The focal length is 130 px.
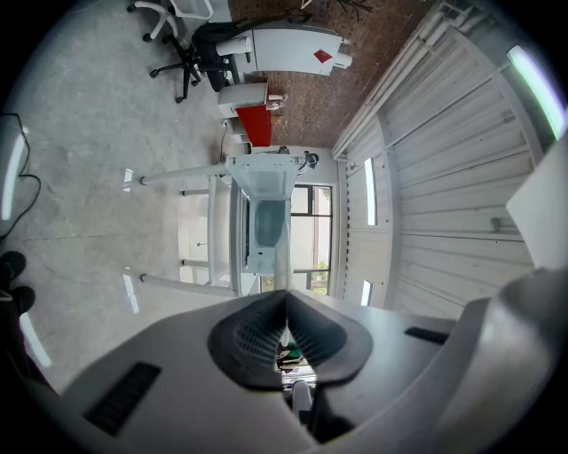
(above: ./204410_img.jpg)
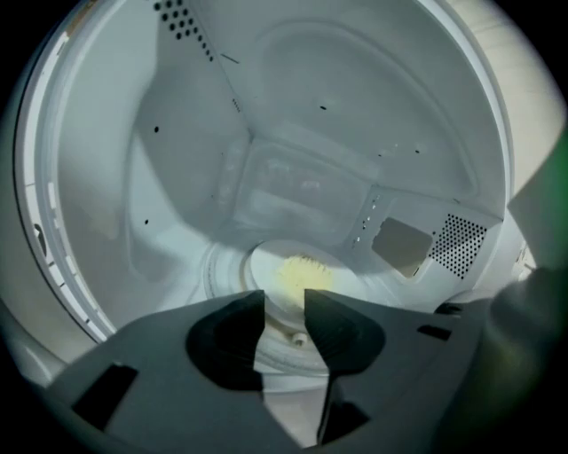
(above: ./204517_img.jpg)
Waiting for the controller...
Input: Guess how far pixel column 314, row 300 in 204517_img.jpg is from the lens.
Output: 0.07 m
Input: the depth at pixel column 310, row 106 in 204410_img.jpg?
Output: 2.23 m
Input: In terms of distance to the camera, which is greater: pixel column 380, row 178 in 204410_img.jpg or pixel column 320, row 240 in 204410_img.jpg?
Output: pixel column 320, row 240 in 204410_img.jpg
